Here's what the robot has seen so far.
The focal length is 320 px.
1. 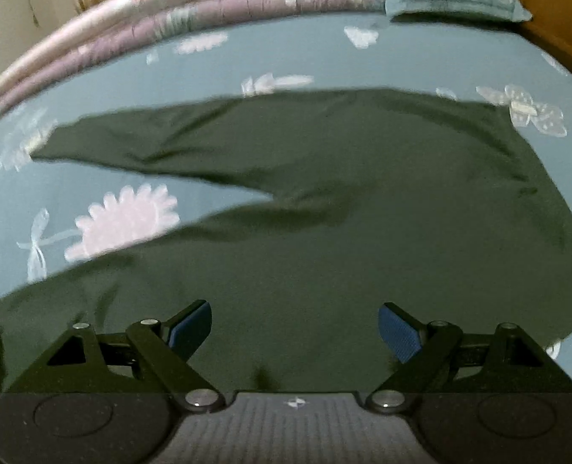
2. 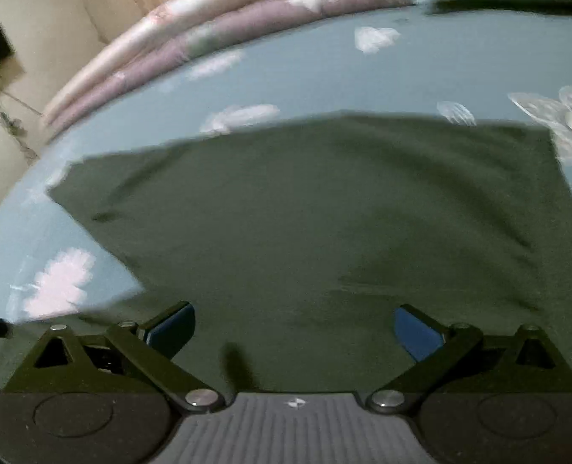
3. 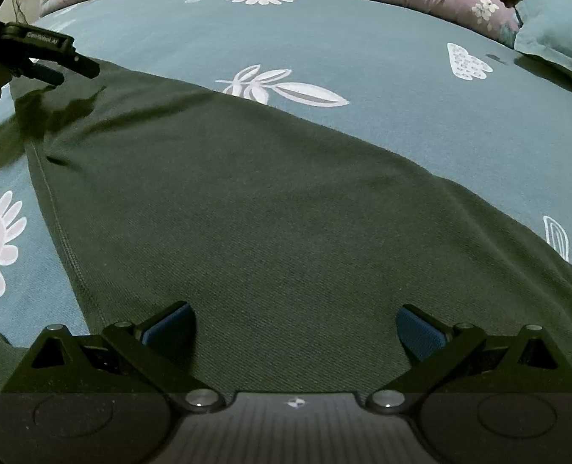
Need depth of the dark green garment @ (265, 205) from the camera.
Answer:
Approximately 17.3 cm
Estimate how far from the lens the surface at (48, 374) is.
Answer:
Approximately 5.2 cm
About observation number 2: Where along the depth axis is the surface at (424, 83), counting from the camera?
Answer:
Approximately 27.9 cm
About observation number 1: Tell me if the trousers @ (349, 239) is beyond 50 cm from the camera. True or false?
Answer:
False
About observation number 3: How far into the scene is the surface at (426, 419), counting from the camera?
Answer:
Approximately 4.6 cm
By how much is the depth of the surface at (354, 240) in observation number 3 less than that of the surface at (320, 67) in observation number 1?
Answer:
30.9 cm
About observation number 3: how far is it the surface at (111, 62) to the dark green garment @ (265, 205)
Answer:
Approximately 30.2 cm
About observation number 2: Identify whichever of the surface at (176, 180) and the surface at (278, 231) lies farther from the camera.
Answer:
The surface at (176, 180)
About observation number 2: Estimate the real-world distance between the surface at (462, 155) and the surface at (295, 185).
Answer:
Approximately 12.1 cm
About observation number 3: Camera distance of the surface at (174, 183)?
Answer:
Approximately 18.3 cm
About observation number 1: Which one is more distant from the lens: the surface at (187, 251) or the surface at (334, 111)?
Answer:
The surface at (334, 111)
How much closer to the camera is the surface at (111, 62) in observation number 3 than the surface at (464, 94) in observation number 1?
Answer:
8.7 cm
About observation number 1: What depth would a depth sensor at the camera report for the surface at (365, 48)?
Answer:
Approximately 51.2 cm
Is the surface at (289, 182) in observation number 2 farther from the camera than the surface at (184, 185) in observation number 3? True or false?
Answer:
True
